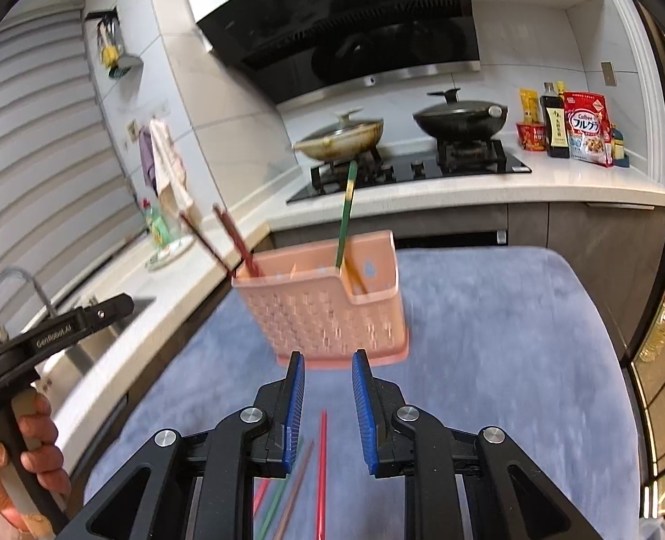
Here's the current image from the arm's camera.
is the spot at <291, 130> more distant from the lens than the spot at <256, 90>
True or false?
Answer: True
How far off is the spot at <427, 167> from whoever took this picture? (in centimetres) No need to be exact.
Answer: About 81 cm
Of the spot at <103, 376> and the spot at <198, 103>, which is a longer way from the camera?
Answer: The spot at <198, 103>
